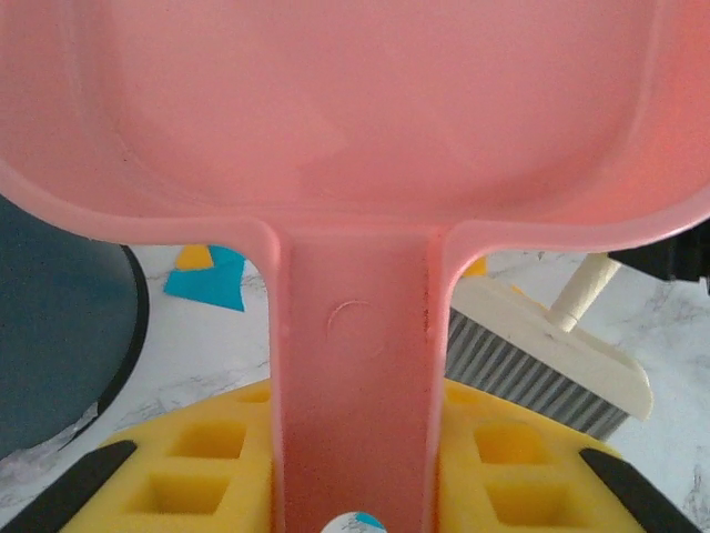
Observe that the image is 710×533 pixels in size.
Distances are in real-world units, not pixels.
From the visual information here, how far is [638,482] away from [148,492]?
0.227 feet

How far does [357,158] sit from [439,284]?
0.05 metres

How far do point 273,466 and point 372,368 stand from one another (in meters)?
0.02

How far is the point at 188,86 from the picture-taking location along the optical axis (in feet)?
0.34

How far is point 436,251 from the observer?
6.3cm

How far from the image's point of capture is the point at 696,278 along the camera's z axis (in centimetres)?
22.8

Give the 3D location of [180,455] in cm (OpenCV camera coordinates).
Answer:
(-2.9, 3.2, 7.3)

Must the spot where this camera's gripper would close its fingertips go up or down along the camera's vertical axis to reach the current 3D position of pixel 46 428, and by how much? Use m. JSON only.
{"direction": "down", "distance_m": 0.084}

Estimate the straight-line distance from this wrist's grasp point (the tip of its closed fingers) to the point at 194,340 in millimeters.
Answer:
311

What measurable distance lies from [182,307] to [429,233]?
1.185 feet

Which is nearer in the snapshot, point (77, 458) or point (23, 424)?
point (23, 424)

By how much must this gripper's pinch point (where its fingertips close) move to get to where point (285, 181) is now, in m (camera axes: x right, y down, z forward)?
(-0.017, -0.050, 0.009)

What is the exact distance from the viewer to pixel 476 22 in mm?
101

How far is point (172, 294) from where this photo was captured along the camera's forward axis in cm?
38.8

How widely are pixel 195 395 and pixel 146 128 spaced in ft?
0.97

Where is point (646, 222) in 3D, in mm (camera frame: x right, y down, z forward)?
(42, -6, 62)

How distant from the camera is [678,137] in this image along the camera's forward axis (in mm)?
84

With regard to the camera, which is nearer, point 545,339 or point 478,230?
point 478,230

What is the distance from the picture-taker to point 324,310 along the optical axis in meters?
0.07

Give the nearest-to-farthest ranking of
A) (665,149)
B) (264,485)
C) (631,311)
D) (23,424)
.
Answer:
(264,485)
(665,149)
(23,424)
(631,311)

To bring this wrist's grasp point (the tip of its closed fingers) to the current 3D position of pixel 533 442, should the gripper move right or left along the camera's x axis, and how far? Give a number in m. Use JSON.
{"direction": "right", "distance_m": 0.029}

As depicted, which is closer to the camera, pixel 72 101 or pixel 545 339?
pixel 72 101

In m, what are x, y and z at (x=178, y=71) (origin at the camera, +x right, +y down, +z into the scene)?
(-0.042, -0.046, 0.103)

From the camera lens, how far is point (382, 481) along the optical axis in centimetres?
7.0

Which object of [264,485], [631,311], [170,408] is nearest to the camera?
[264,485]

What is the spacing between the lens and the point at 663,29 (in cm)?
9.5

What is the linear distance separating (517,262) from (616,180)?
13.68 inches
